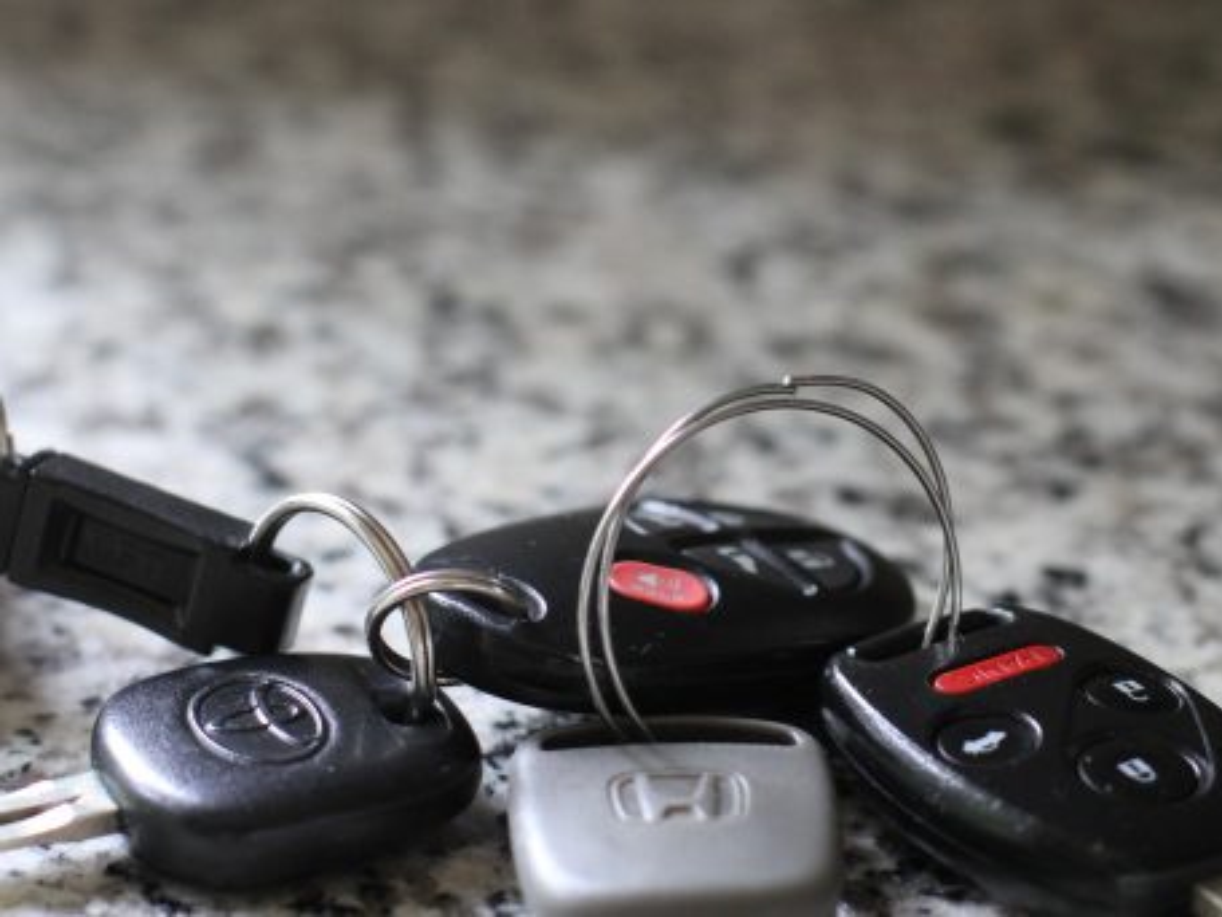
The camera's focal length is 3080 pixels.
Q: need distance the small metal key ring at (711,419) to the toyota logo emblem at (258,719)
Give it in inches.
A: 2.2 in
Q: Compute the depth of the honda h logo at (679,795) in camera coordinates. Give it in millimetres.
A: 306 mm
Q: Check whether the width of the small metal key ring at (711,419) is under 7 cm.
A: yes
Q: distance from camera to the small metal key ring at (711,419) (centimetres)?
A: 32.1 cm
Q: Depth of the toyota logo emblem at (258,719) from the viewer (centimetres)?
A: 31.6 cm
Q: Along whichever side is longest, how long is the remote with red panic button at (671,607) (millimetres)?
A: 51 mm
